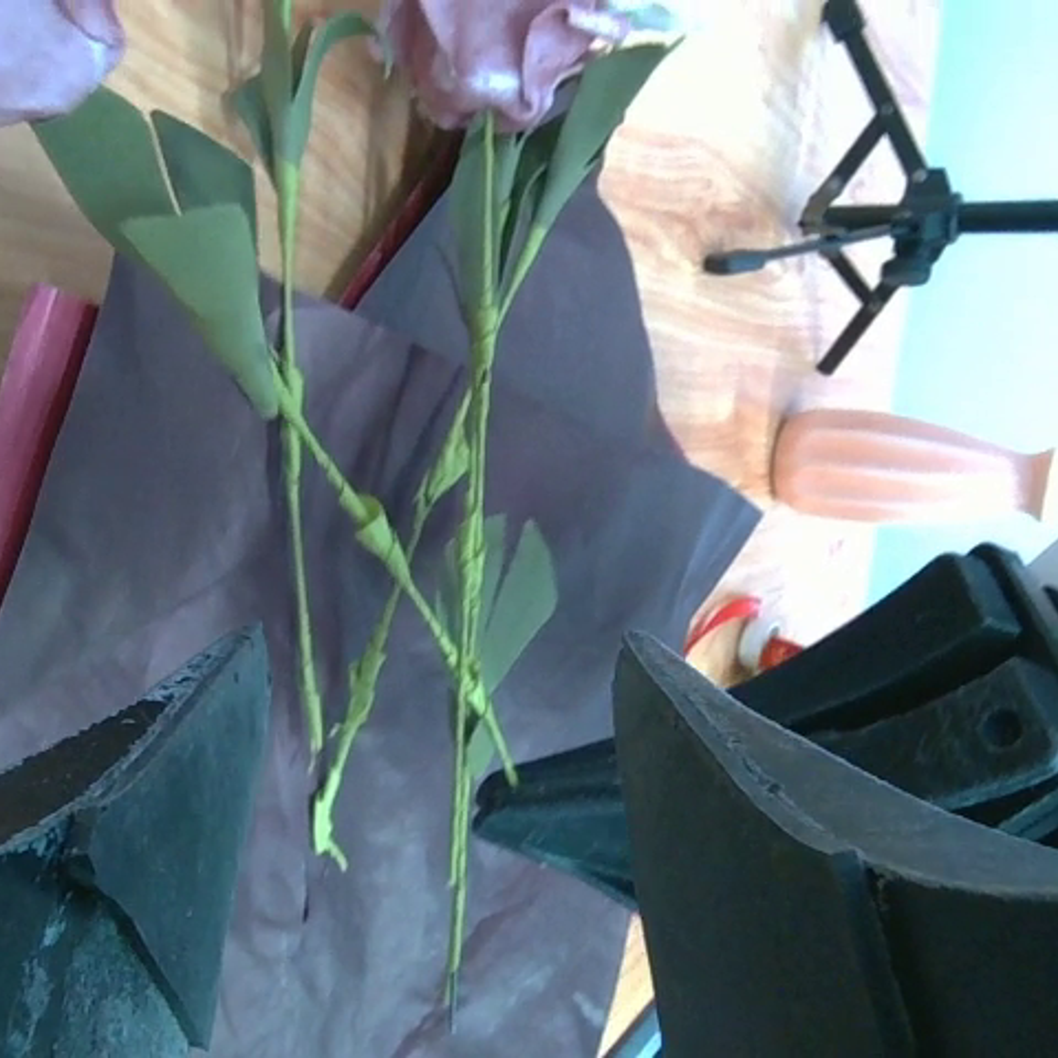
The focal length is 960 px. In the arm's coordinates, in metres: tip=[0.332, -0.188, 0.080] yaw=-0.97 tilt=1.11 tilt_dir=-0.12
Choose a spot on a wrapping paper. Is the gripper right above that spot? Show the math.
Wrapping paper: pixel (155, 549)
Going straight down, the gripper lands at: (176, 592)
Gap right in the picture ≈ -0.005 m
Gap up in the picture ≈ 0.010 m
Picture right, in the arm's axes = (cos(yaw), sin(yaw)) = (cos(-0.97), sin(-0.97)) = (0.565, -0.825)
Picture up, in the arm's axes = (-sin(yaw), cos(yaw)) = (0.825, 0.565)
Move = gap right * picture right + gap up * picture up = -0.005 * (0.565, -0.825) + 0.010 * (0.825, 0.565) = (0.005, 0.010) m
Target = tip + move = (0.332, -0.188) + (0.005, 0.010) = (0.337, -0.178) m
Distance to move = sqrt(0.005^2 + 0.010^2) = 0.011 m
Lined up (within 0.02 m)? 0.011 < 0.02, so yes
